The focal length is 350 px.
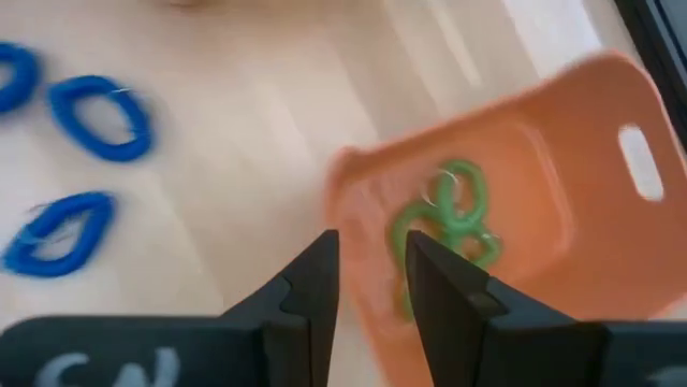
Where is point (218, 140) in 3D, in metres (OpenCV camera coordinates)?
(-0.081, -0.035, 0.228)

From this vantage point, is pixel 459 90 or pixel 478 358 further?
pixel 459 90

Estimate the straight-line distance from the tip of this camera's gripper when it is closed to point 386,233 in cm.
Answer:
13.3

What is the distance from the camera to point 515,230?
0.264 m

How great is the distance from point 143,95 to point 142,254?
0.329 ft

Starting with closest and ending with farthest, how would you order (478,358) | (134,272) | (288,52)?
(478,358), (134,272), (288,52)

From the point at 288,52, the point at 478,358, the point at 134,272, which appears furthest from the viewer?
the point at 288,52

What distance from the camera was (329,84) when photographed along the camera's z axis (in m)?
0.246

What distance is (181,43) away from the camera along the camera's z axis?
0.227m

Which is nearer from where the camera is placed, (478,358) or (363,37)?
(478,358)

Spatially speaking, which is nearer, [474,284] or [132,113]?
[474,284]

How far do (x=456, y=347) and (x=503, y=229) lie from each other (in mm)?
208

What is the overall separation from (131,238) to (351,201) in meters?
0.140

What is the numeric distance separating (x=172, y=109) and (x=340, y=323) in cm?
17.8

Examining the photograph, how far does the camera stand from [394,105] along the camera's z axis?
0.255 metres

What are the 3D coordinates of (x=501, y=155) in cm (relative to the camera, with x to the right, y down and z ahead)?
(12.1, -3.0, 26.5)

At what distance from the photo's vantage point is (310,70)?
9.61 inches

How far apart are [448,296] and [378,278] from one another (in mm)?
161

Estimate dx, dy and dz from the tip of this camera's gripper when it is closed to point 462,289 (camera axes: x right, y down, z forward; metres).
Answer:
(0.014, 0.001, -0.037)

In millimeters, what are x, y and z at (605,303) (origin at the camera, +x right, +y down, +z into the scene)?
(161, 67, 212)

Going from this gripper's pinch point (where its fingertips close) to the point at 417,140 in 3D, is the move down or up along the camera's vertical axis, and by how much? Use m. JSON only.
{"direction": "up", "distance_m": 0.055}

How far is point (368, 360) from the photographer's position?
23.6cm

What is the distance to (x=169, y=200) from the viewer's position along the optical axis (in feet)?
0.723

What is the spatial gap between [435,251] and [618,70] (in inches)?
7.87

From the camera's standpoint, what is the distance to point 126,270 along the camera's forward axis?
211 millimetres

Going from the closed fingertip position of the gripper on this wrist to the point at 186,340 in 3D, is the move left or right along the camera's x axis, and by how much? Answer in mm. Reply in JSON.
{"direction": "left", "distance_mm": 26}

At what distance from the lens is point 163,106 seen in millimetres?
222
